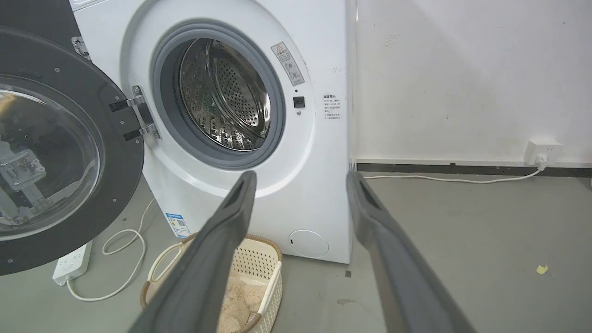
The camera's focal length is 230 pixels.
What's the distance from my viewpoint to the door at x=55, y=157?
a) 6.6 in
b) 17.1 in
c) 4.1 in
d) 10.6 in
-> b
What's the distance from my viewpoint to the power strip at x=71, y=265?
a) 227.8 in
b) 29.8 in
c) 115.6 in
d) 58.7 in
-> b
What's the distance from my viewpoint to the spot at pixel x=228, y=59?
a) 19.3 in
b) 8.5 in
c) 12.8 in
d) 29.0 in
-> d
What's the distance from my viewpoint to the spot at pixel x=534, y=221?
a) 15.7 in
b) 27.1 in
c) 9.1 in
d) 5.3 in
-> b
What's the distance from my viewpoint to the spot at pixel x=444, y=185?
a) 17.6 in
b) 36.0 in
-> b
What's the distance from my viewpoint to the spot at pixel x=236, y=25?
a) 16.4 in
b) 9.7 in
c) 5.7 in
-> a
